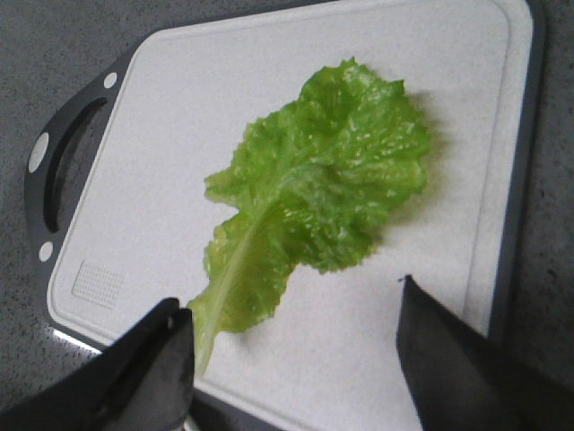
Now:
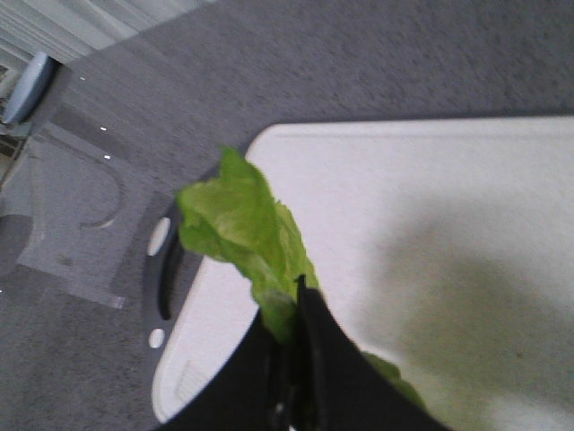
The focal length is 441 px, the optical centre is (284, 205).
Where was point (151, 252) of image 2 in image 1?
[31, 169]
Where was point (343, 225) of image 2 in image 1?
[228, 108]
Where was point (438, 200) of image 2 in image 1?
[308, 70]
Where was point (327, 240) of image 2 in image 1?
[214, 123]
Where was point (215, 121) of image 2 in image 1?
[88, 40]
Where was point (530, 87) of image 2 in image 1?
out of view
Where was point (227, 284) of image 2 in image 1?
[118, 184]
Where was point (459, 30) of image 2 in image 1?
out of view
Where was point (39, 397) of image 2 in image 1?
out of view
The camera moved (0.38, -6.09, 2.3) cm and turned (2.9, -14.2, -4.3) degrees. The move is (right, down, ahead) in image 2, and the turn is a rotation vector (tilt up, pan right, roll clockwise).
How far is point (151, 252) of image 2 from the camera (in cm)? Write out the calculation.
Same point in image 1: (31, 169)
Lens distortion: small
Without the rotation = (31, 169) rotated by (-2.9, 14.2, 4.3) degrees = (163, 181)
Shift in y = 181 - 252 = -71 px
Pixels from centre = 181 - 205 = -24 px
Depth = (focal length * move down - pixels from centre * move ahead) / shift = (441 * (-6.09) - (-24) * 2.3) / (-71) = (-2685.69 - (-55.2)) / (-71) = -2630.49 / (-71) = 37.0 cm
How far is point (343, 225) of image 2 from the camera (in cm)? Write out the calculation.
Same point in image 1: (228, 108)
Lens distortion: small
Without the rotation = (228, 108) rotated by (-2.9, 14.2, 4.3) degrees = (344, 131)
Shift in y = 131 - 225 = -94 px
Pixels from centre = 131 - 205 = -74 px
Depth = (focal length * move down - pixels from centre * move ahead) / shift = (441 * (-6.09) - (-74) * 2.3) / (-94) = (-2685.69 - (-170.2)) / (-94) = -2515.49 / (-94) = 26.8 cm
